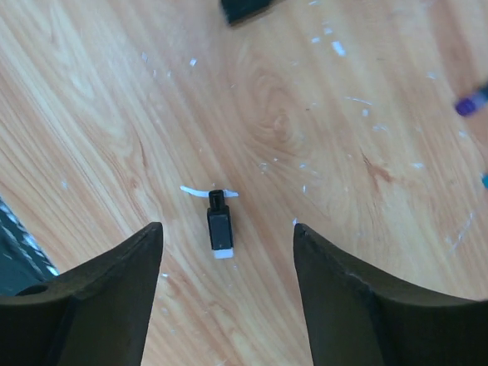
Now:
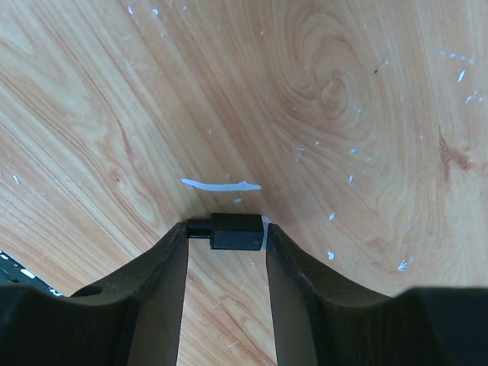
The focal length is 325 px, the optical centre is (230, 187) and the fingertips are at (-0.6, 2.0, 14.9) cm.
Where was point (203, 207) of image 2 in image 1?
[195, 210]
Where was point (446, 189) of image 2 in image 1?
[379, 198]
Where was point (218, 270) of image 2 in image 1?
[207, 273]
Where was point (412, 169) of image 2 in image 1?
[349, 181]
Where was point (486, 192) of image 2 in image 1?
[411, 201]
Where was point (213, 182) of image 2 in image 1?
[203, 189]
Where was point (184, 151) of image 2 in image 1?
[182, 165]
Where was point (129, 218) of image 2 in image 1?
[139, 218]
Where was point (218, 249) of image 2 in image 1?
[207, 250]
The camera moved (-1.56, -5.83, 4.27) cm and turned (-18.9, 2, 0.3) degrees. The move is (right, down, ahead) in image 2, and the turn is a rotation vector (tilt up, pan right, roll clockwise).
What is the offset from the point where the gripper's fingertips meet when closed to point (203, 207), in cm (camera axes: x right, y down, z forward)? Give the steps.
In image 1: (195, 210)
Lens distortion: small
Without the rotation = (195, 210) rotated by (18.9, -2, -0.3) degrees = (182, 101)
Shift in y = 101 − 207 = -106 px
Pixels from centre = 101 − 187 = -86 px
Depth = (focal length × move down − pixels from centre × move ahead) / shift = (325 × (-5.83) − (-86) × 4.27) / (-106) = (-1894.75 − (-367.22)) / (-106) = -1527.53 / (-106) = 14.4 cm
Right of the camera = (x − centre x) × depth / focal length = (203 − 230) × 14.4 / 325 = -1.2 cm
Down from the camera = (y − centre y) × depth / focal length = (207 − 187) × 14.4 / 325 = 0.9 cm
From the fingertips = (right, down, depth) − fingertips = (-1.2, 0.9, 14.4) − (-0.6, 2.0, 14.9) = (-0.6, -1.1, -0.5) cm
Between the fingers? maybe
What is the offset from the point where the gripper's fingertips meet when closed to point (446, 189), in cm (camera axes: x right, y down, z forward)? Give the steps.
In image 1: (379, 198)
Lens distortion: small
Without the rotation = (379, 198) rotated by (18.9, -2, -0.3) degrees = (371, 88)
Shift in y = 88 − 189 = -101 px
Pixels from centre = 88 − 187 = -99 px
Depth = (focal length × move down − pixels from centre × move ahead) / shift = (325 × (-5.83) − (-99) × 4.27) / (-101) = (-1894.75 − (-422.73)) / (-101) = -1472.02 / (-101) = 14.6 cm
Right of the camera ≈ 9.9 cm
Down from the camera ≈ 0.1 cm
From the fingertips = (right, down, depth) − fingertips = (9.9, 0.1, 14.6) − (-0.6, 2.0, 14.9) = (10.5, -1.9, -0.3) cm
Between the fingers? no
